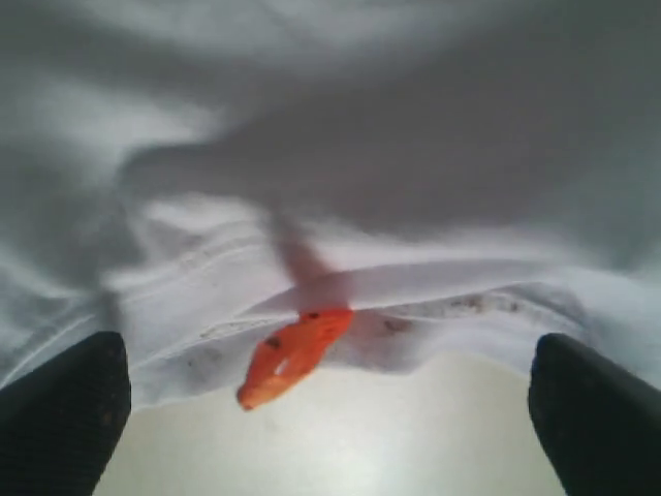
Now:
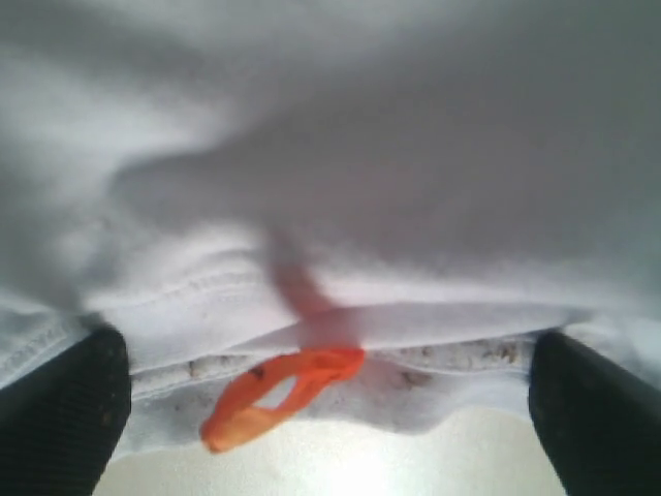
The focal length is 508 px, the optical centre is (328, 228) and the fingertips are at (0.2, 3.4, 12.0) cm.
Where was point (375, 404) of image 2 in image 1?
[364, 351]
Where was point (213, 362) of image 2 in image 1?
[223, 326]
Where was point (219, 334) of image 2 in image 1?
[227, 301]
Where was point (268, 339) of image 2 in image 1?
[270, 303]
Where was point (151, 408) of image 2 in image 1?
[166, 366]
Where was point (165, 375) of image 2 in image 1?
[179, 339]
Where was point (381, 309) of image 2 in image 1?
[367, 272]
